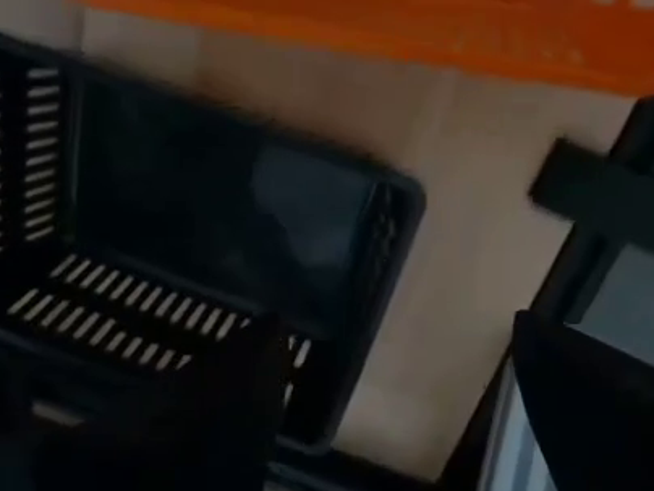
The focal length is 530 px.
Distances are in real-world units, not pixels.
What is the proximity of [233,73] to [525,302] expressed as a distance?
0.492 ft

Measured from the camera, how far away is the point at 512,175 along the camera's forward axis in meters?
0.196

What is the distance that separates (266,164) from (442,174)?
0.070 meters

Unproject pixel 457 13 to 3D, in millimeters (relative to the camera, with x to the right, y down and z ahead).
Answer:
(41, -73, 163)

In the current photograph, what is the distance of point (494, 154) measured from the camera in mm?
194

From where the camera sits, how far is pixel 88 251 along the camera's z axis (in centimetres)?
24.9

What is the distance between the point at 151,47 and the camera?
0.670ft

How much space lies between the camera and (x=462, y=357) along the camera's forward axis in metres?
0.237

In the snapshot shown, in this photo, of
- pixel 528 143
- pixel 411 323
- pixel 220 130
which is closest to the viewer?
pixel 528 143

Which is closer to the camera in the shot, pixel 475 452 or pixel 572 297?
pixel 572 297

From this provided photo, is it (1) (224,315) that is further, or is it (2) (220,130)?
(1) (224,315)

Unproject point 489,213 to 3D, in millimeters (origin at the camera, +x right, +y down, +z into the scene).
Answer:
(65, -13, 204)

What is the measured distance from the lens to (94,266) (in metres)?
0.246

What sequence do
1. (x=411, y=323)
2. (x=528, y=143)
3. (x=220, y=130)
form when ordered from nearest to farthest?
(x=528, y=143), (x=220, y=130), (x=411, y=323)

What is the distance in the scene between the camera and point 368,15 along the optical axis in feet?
0.478

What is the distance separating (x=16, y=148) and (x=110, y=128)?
34mm

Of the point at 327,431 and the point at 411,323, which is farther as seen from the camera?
the point at 411,323

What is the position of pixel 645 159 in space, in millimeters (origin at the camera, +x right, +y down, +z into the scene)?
(114, -31, 181)

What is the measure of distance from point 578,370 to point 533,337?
0.60 inches

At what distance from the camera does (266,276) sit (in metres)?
0.236

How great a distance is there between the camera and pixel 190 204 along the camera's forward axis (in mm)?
228

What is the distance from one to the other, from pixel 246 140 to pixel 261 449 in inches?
5.66

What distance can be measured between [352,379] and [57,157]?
15.1 centimetres
